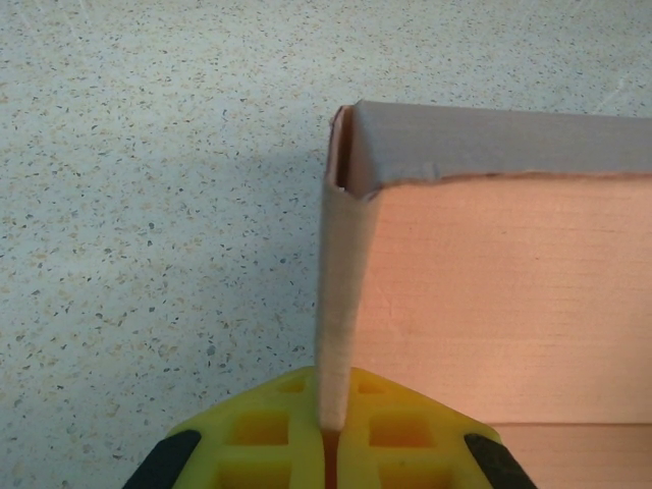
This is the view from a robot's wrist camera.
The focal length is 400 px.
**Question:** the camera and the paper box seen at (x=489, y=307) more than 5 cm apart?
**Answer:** yes

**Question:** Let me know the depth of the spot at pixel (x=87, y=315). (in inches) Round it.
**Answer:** 8

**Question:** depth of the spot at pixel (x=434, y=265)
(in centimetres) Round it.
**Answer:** 10

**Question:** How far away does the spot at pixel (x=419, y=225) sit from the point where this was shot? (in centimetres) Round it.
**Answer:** 9

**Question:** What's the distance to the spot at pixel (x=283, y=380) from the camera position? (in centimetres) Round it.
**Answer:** 8

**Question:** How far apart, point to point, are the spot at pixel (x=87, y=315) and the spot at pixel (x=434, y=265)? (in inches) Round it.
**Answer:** 7

